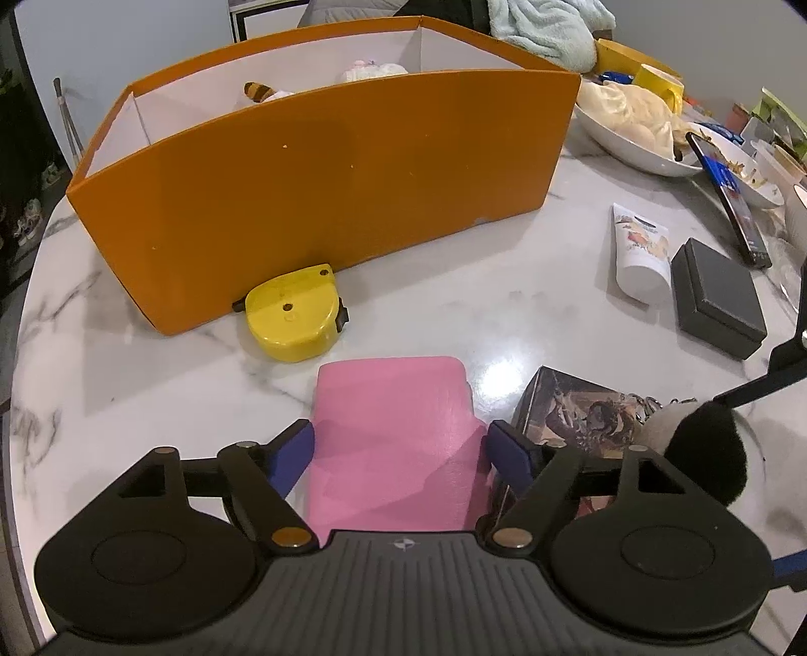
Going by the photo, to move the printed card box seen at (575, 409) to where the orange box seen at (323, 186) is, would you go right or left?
left

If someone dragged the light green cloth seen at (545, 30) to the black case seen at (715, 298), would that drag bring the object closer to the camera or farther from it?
closer

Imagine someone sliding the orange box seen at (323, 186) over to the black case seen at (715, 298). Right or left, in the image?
right

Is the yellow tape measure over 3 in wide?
no

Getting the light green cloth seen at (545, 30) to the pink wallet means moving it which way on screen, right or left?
left

